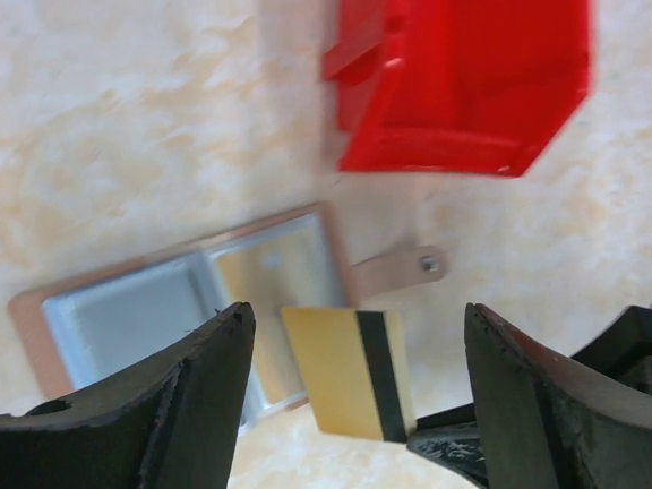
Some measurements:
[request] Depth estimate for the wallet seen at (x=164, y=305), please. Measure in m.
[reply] 0.233 m or so.
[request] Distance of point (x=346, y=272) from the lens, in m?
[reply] It's 0.278 m away.
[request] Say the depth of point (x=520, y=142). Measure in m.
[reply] Roughly 0.268 m.
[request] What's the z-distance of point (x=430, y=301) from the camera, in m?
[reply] 0.304 m from the camera.
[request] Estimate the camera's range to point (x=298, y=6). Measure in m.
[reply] Looks like 0.264 m.
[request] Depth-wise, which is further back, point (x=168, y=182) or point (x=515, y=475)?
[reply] The farther one is point (x=168, y=182).
